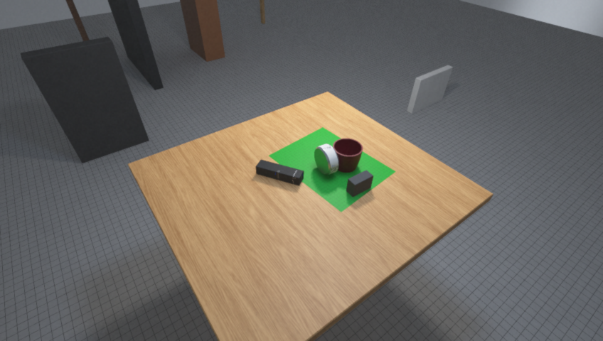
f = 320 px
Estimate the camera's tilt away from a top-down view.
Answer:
Approx. 48°.
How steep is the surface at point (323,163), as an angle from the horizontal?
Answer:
Approx. 89°.
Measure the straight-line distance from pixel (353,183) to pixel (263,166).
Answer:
Approx. 26 cm.
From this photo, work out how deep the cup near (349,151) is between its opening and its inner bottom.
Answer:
Approx. 7 cm.
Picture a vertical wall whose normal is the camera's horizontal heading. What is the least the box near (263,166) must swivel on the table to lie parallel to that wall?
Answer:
Approx. 21°.
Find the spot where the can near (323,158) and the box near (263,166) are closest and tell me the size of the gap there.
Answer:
Approx. 6 cm.
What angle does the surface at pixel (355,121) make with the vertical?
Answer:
Approx. 90°.
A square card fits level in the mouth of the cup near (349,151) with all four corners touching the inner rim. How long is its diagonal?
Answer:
Approx. 8 cm.
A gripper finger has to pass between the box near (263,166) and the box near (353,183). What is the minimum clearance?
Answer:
Approx. 13 cm.
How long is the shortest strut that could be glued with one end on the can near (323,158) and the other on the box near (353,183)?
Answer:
Approx. 6 cm.
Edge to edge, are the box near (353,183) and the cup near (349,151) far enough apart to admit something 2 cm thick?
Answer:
Yes.
